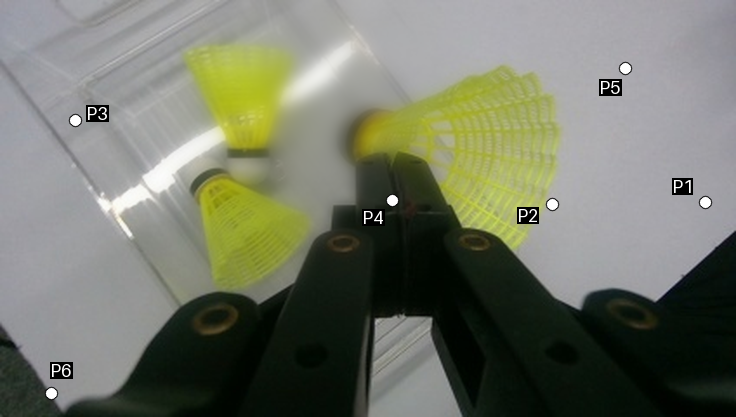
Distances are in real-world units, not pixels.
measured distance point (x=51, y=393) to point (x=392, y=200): 11 inches
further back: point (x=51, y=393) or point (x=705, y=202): point (x=705, y=202)
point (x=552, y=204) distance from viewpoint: 11 inches
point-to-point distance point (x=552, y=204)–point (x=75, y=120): 13 inches
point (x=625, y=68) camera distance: 12 inches
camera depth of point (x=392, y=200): 4 inches
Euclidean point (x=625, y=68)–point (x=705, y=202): 5 inches
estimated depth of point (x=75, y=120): 10 inches
